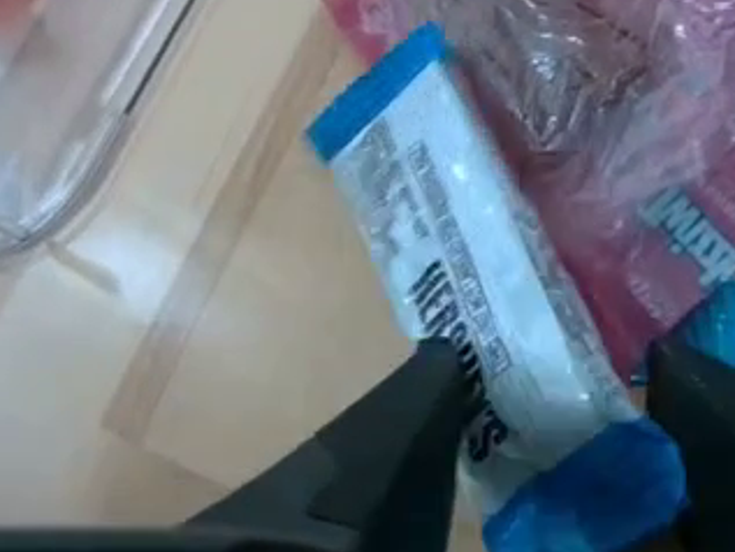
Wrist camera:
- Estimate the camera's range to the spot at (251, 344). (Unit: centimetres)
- 14.5 centimetres
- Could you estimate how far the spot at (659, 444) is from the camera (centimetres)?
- 9.1 centimetres
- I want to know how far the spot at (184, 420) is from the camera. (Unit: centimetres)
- 14.5 centimetres
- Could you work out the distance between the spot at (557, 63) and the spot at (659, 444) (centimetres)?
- 7.0 centimetres
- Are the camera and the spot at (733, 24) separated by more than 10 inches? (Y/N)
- N
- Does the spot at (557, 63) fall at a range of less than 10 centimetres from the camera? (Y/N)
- N
